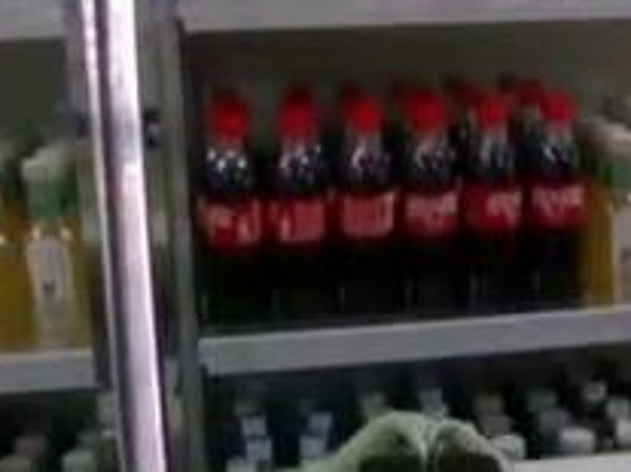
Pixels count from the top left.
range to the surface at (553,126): 108 cm
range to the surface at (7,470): 116 cm
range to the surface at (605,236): 110 cm
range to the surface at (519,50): 139 cm
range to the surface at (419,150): 108 cm
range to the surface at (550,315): 108 cm
